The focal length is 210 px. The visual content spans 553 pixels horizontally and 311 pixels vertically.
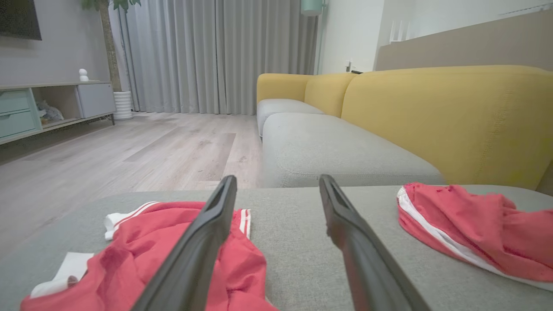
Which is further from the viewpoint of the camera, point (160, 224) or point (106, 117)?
point (106, 117)

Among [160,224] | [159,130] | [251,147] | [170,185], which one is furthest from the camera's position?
[159,130]

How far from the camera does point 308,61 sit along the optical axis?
3.399m

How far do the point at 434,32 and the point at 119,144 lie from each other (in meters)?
2.615

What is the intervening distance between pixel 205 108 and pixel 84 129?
1.655 meters

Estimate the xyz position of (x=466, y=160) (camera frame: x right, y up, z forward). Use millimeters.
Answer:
(614, 16, 662)

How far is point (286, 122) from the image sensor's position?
1177 millimetres

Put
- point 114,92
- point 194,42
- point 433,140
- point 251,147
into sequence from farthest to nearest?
point 194,42 > point 114,92 > point 251,147 > point 433,140

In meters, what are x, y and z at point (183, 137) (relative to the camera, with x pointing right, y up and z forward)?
(-0.916, 0.269, 2.072)

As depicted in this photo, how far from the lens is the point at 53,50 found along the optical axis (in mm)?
1927

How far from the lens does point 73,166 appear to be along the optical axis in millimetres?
1335

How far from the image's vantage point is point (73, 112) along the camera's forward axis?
6.280ft

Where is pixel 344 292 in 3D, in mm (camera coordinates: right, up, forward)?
(67, -127, 207)

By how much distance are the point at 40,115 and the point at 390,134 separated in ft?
8.548

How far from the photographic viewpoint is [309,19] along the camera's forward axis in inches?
125.28

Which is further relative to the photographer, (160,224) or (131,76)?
(131,76)

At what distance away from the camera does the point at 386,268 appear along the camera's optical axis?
0.063 m

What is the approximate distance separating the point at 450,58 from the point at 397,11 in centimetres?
84.4

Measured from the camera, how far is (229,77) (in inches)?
131.83

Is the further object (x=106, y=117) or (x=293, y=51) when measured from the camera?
(x=293, y=51)

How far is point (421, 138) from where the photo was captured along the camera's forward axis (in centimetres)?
83.6

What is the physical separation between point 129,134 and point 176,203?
7.530 feet

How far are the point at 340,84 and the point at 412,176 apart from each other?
120.7 centimetres
